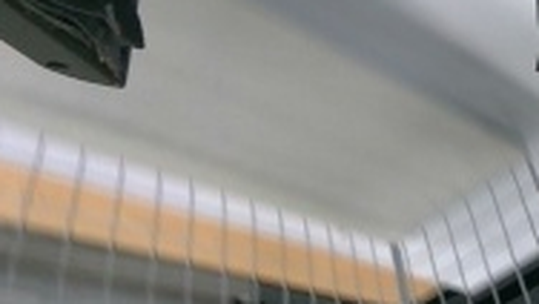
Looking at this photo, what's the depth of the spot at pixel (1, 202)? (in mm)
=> 492mm.
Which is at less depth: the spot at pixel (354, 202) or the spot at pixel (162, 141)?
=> The spot at pixel (162, 141).
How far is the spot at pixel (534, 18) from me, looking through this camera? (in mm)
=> 368mm.
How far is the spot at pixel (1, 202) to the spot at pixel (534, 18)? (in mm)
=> 392mm.
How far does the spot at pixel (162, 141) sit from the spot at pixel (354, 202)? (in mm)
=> 161mm.
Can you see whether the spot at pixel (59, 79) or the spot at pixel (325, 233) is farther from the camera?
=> The spot at pixel (325, 233).
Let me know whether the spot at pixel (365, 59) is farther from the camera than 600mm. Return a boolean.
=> False
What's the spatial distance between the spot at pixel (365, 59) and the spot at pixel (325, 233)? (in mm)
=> 193mm.
